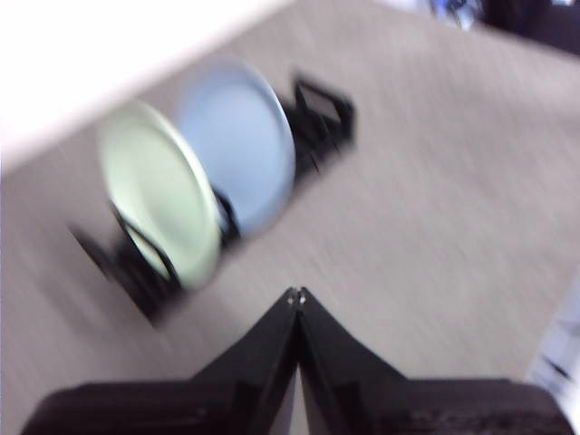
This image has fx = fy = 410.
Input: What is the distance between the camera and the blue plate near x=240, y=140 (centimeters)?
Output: ~54.3 cm
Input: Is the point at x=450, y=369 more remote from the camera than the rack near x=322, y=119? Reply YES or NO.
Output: NO
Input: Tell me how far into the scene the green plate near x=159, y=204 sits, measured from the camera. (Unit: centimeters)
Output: ~51.9 cm
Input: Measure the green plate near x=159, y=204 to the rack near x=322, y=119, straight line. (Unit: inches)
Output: ~10.5 in
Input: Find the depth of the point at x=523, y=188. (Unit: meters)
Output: ~0.587 m
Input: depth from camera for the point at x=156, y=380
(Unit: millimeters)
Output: ~454 mm
